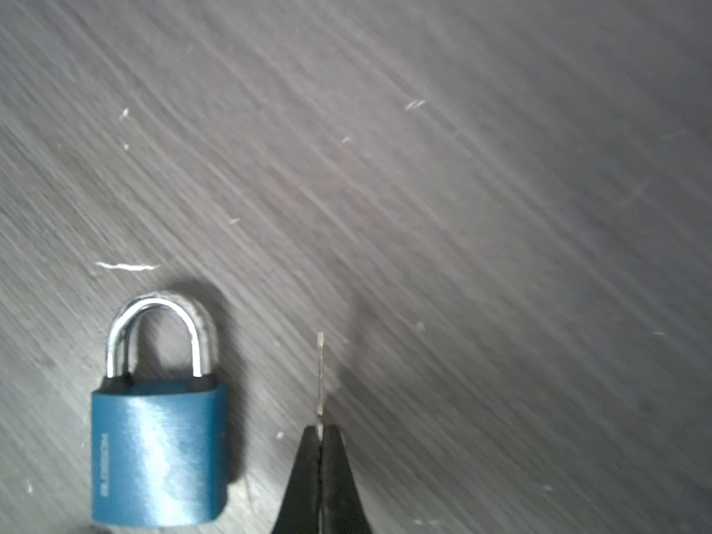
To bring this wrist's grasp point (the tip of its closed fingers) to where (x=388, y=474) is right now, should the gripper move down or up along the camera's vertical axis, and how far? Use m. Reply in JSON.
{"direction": "down", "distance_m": 0.018}

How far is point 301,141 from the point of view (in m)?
0.113

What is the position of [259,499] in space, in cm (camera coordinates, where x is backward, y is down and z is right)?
(-10.5, 7.9, -3.5)

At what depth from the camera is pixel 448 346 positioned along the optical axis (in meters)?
0.112

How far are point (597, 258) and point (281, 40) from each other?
13.9 cm

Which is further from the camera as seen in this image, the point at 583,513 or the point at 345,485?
the point at 583,513

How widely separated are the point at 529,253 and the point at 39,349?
0.616 ft

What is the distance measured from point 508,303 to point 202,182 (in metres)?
0.121

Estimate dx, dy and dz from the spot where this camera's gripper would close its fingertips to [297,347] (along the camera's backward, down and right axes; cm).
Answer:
(-1.5, -2.3, -1.0)

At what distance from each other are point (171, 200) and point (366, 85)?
85 millimetres

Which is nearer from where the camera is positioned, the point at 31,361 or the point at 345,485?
the point at 345,485

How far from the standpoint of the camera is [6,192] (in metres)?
0.104

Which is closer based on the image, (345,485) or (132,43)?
(345,485)

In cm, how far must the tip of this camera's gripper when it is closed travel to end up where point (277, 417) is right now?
2.1

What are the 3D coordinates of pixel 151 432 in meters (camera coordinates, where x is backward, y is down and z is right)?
(-0.088, 0.050, -0.065)

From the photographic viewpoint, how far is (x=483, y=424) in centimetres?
11.1

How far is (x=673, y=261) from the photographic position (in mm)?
119

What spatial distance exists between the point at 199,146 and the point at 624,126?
0.157 metres

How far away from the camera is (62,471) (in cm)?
10.0

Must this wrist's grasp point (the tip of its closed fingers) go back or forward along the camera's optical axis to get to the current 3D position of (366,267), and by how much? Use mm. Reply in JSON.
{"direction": "forward", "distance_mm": 19}

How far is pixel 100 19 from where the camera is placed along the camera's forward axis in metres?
0.110

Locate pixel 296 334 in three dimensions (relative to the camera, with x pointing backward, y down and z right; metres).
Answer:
(-0.109, 0.024, -0.023)

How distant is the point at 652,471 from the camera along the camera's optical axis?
114 millimetres

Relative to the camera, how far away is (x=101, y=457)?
8.7cm

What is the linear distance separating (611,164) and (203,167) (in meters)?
0.150
